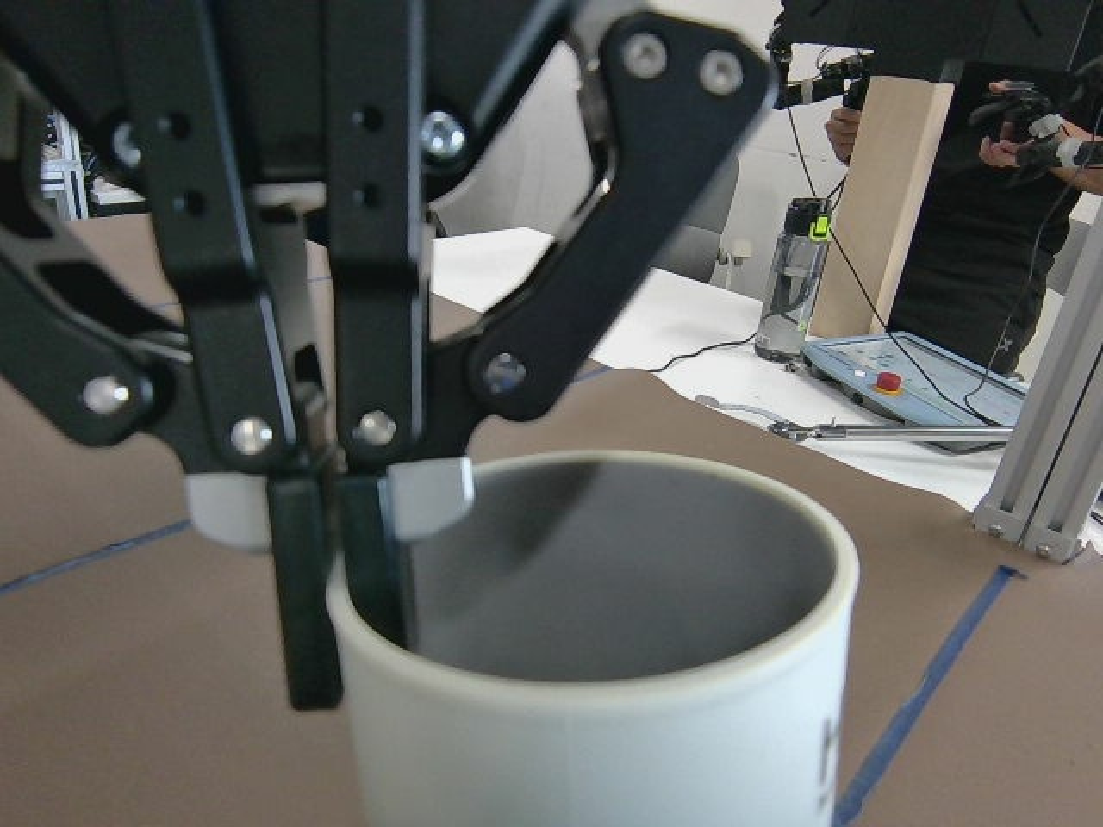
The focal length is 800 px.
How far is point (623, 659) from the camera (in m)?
0.172
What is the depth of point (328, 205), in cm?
10.5
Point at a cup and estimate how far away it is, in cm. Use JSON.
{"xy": [602, 726], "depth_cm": 9.6}
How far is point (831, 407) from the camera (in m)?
1.044
